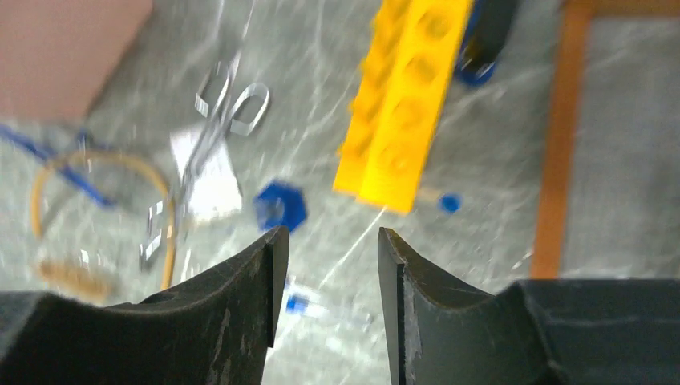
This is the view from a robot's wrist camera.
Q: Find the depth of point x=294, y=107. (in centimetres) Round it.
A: 35cm, roughly.
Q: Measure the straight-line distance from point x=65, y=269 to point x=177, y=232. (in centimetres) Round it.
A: Looks like 15cm.
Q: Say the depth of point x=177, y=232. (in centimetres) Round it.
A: The depth is 37cm.
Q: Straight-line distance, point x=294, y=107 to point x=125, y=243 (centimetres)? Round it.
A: I get 25cm.
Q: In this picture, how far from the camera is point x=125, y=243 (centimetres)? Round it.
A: 39cm from the camera.
